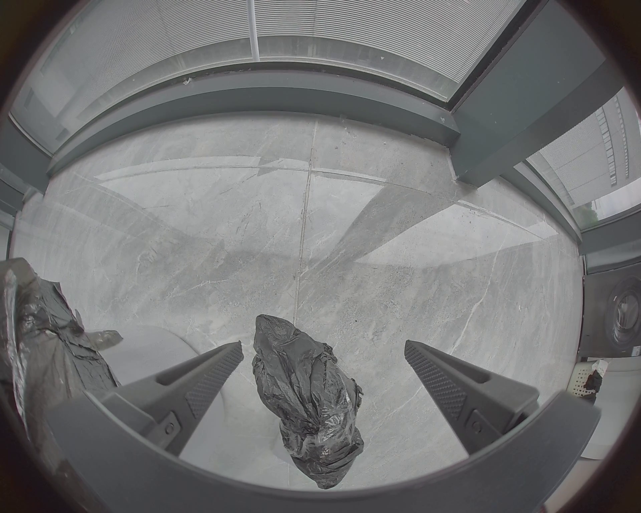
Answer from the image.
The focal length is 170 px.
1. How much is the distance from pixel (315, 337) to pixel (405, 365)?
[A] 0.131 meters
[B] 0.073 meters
[A]
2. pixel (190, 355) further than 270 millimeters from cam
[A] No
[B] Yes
[A]
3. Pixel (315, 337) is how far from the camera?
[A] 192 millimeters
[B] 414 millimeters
[A]
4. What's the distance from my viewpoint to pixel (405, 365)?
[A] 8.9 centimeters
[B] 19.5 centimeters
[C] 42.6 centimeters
[B]
